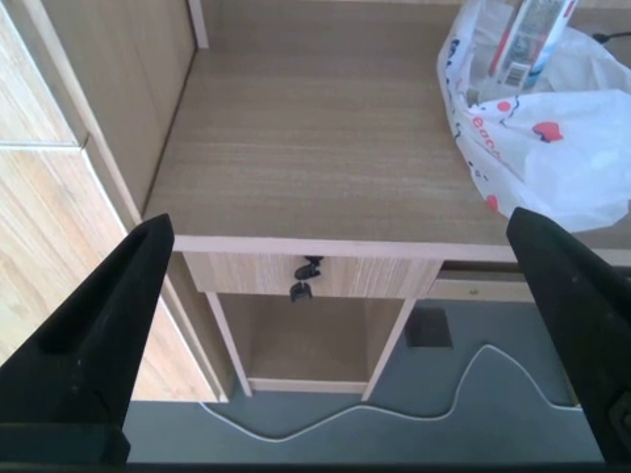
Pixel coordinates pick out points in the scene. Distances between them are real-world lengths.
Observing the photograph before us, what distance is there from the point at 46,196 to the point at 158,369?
0.453 metres

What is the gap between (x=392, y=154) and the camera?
1.649 ft

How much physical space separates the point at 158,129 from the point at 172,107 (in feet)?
0.207

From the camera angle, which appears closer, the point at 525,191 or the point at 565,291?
the point at 565,291

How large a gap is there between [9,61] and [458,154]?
0.431m

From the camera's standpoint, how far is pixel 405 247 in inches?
17.11

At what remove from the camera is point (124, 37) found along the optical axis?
1.259 feet

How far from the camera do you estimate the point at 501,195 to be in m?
0.442

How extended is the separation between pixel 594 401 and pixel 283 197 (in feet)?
1.259

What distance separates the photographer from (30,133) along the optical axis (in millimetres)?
325

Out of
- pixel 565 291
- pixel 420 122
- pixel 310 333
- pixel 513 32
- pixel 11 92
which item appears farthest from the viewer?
pixel 310 333

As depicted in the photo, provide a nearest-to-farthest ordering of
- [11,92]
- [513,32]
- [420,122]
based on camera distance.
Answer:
[11,92]
[513,32]
[420,122]

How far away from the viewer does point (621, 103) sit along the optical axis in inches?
14.51

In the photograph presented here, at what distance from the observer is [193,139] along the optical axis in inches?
19.76

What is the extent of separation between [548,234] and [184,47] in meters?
0.560

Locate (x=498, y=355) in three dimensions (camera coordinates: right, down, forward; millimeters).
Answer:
(462, 303, 1103)

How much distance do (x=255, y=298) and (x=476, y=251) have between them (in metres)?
0.657

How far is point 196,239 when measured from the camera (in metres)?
0.427

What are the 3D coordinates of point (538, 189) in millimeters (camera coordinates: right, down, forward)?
(202, -42, 402)

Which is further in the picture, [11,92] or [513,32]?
[513,32]

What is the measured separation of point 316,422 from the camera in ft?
3.240

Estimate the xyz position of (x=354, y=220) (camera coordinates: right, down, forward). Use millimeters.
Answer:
(40, -15, 444)

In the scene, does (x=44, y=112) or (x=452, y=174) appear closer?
(x=44, y=112)
